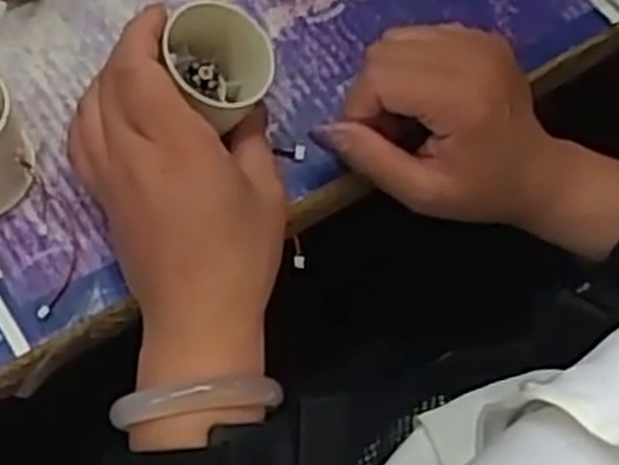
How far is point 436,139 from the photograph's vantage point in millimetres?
428

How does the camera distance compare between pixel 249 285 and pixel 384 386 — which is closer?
pixel 249 285

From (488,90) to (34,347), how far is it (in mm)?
226

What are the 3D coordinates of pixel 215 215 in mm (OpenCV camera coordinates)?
(-38, -7, 378)

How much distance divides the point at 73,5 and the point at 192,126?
0.151 metres

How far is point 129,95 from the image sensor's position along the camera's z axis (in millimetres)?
376

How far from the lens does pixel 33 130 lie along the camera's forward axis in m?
0.449

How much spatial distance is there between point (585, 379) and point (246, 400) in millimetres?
128

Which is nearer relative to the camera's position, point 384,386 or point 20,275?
point 20,275

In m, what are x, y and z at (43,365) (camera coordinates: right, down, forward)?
(-0.115, 0.057, 0.402)

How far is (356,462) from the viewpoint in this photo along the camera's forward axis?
0.468 meters

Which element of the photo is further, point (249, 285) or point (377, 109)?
point (377, 109)

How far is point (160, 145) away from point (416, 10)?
0.192 m

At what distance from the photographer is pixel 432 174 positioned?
1.424ft

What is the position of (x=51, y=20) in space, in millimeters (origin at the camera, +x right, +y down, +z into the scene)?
(-131, -108, 481)

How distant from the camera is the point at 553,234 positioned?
0.467 m

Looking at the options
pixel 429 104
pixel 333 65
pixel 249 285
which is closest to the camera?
pixel 249 285

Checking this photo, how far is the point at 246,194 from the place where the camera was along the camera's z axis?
384 mm

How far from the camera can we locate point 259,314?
383 millimetres

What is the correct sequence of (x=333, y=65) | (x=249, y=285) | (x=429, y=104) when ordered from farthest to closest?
(x=333, y=65), (x=429, y=104), (x=249, y=285)

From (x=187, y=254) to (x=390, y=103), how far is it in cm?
11.6

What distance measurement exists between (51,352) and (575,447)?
218mm

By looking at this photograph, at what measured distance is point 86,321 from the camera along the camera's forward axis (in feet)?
1.340
